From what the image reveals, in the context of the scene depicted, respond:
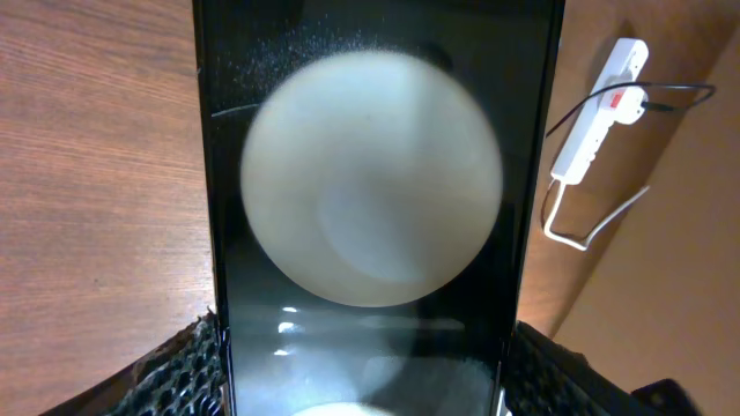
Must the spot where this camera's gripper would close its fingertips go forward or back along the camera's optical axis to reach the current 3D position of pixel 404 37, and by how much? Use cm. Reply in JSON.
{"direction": "back", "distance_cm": 1.7}

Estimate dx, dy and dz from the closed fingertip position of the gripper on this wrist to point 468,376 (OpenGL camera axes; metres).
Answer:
(0.027, -0.010, -0.002)

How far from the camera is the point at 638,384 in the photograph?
31.22 inches

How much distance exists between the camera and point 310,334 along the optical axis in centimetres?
9.4

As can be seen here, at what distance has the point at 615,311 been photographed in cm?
84.0

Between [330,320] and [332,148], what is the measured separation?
0.042 metres

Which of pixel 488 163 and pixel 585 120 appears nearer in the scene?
pixel 488 163

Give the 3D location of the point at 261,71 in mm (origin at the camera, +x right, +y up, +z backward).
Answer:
(-23, 29, -79)

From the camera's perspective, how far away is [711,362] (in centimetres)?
71.2

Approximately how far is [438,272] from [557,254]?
28.30 inches

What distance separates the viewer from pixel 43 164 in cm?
21.9

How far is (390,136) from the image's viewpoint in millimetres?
84

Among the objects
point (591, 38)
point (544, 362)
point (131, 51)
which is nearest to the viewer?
point (544, 362)

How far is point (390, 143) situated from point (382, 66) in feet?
0.054

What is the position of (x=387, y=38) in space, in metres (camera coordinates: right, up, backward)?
(0.004, 0.036, -0.078)

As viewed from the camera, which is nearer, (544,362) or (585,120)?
(544,362)

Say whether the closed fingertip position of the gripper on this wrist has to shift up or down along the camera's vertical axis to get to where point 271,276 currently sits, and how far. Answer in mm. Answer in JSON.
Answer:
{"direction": "up", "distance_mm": 17}

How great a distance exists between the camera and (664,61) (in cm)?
62.3

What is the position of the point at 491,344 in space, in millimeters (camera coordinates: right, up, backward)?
(31, -35, -95)

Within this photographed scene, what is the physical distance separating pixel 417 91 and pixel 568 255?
0.784 m

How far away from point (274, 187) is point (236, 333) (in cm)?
3.8

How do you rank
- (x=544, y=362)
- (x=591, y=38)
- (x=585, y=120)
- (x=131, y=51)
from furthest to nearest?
1. (x=585, y=120)
2. (x=591, y=38)
3. (x=131, y=51)
4. (x=544, y=362)

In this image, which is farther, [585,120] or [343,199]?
[585,120]

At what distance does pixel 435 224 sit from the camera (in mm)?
88

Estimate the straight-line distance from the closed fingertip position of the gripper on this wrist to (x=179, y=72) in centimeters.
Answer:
22.4

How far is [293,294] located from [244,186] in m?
0.028

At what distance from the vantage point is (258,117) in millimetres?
82
